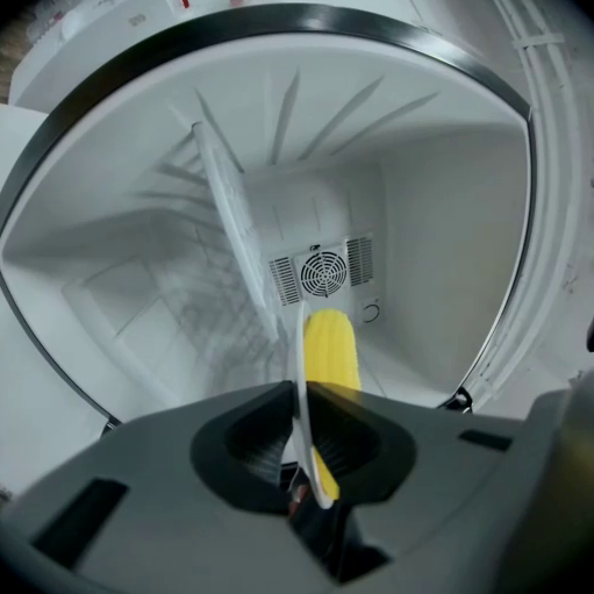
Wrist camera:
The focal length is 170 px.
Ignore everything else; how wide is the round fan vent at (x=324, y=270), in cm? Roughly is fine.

Close to 8 cm.

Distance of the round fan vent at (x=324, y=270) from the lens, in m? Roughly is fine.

Somewhere near 0.29 m.

